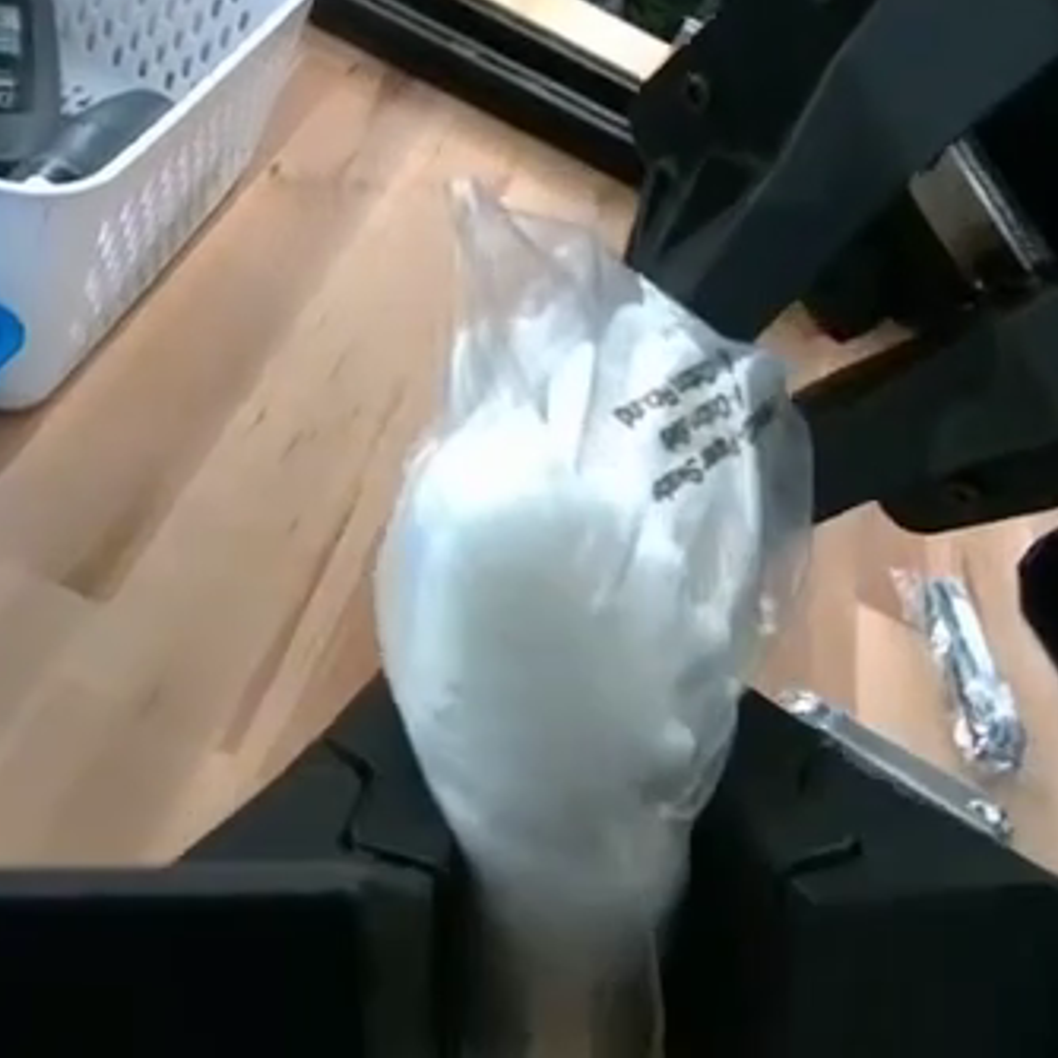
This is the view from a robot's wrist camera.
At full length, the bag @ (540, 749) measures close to two inches.
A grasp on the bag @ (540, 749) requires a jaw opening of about one inch.
